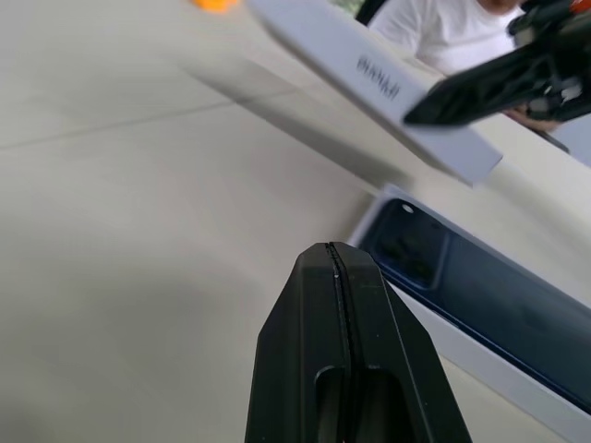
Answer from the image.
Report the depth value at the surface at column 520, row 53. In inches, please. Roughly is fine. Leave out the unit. 7
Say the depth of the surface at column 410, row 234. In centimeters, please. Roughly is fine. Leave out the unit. 20
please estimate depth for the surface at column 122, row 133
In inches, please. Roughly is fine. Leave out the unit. 8
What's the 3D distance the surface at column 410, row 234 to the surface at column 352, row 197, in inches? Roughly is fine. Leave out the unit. 2
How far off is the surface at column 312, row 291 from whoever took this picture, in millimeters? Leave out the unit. 68
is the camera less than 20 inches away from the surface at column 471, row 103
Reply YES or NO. YES
